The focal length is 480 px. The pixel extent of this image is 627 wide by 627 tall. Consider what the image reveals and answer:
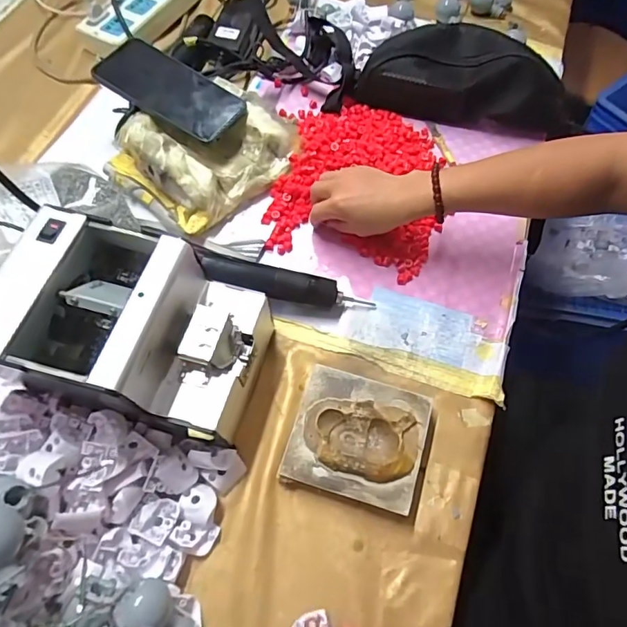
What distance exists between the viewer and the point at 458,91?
597 millimetres

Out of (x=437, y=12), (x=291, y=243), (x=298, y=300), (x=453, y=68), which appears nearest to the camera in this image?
(x=298, y=300)

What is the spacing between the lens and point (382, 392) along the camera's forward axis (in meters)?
0.453

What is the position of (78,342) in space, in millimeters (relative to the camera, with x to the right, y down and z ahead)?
(-206, 24, 450)

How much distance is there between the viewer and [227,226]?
21.97 inches

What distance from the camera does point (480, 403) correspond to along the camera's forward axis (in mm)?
470

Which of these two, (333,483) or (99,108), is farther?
(99,108)

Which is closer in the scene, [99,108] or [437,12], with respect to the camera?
[99,108]

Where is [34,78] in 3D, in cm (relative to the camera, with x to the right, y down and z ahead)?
(-40.2, -34.2, 72.1)

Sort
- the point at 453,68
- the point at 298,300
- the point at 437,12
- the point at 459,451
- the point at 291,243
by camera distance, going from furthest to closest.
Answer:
the point at 437,12 > the point at 453,68 > the point at 291,243 > the point at 298,300 > the point at 459,451

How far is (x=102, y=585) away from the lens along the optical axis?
14.36 inches

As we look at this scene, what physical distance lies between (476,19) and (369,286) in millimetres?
560

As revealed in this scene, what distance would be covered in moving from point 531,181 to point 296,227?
0.859 feet

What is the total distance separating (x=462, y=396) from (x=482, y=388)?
22 mm

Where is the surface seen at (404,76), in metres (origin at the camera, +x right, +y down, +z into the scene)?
(0.121, -0.313, 0.614)

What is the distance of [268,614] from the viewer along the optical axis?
0.408 meters

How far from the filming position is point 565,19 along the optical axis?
0.807m

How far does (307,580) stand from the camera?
16.48 inches

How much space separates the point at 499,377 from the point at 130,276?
14.32 inches

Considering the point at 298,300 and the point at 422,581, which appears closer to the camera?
the point at 422,581

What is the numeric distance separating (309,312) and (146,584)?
0.265 m

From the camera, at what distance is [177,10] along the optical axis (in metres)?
0.766

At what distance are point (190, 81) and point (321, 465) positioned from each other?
0.464 meters
